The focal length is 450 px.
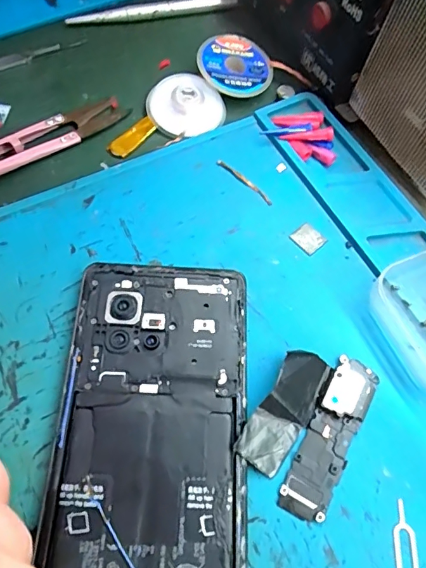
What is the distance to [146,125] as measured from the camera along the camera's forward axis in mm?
254

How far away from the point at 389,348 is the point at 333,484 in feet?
0.209

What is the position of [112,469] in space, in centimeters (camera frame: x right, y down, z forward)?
(-3.8, 6.9, 16.6)

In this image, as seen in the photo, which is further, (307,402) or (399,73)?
(399,73)

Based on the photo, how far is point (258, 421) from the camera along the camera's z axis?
0.176 metres

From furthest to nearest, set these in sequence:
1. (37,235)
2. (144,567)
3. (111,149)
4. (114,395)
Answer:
(111,149), (37,235), (114,395), (144,567)

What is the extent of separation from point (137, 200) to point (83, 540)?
0.502 feet

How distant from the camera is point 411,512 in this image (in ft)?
0.567

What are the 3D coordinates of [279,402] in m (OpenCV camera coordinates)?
(0.027, 0.047, 0.178)

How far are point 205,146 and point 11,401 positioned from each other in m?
0.163

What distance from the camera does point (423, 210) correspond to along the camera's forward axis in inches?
9.38

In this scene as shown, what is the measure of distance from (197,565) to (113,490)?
0.039m

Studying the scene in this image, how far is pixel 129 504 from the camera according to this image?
16.2 cm

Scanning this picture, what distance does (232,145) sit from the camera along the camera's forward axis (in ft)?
0.821

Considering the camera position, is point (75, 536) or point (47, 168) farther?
point (47, 168)

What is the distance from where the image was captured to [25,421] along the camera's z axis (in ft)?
0.590

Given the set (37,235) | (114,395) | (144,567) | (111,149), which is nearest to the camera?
(144,567)

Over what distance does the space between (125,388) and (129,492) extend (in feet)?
0.128

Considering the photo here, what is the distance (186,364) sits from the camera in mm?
185

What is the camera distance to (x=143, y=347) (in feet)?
0.623

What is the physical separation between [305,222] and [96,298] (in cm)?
11.1

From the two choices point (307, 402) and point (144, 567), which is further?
point (307, 402)

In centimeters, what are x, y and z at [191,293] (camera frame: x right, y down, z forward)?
(-1.0, 0.4, 20.1)
